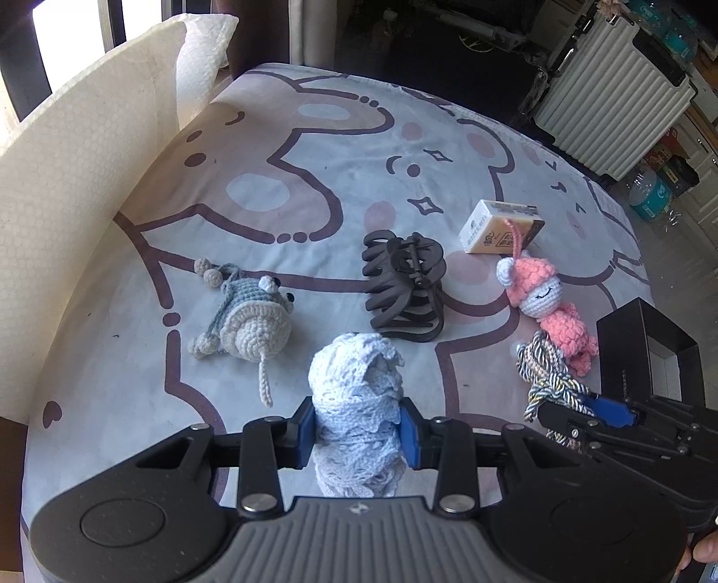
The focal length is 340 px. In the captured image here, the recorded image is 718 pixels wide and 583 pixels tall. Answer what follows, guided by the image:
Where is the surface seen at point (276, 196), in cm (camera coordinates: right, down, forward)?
(-7.7, -12.5, 29.4)

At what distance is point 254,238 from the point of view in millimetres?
273

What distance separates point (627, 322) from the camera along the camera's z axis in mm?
276

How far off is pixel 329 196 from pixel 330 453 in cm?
24.9

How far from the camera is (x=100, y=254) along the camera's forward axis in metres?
0.25

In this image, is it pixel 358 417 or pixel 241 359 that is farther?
pixel 241 359

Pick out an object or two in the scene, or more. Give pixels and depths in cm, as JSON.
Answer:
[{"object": "worktop", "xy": [314, 180], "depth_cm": 30.9}, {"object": "crocheted grey-and-blue mouse toy", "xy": [251, 323], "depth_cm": 19.5}, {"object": "cream foam sheet", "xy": [90, 180], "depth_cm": 19.8}]

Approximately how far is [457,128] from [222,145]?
316 millimetres

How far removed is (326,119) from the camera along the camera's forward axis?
1.170ft

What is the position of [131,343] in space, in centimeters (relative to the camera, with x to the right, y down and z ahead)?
(-17.8, 1.2, 22.1)

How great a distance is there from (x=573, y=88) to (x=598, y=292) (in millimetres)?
645

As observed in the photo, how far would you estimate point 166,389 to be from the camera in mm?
214

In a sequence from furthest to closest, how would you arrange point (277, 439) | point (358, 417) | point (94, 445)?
1. point (94, 445)
2. point (358, 417)
3. point (277, 439)

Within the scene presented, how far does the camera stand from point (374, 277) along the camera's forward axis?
0.905ft

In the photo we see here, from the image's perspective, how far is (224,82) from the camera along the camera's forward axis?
1.320 feet

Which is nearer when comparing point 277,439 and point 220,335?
point 277,439

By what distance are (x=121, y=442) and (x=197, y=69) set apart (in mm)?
399

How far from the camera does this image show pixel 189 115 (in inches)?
13.06
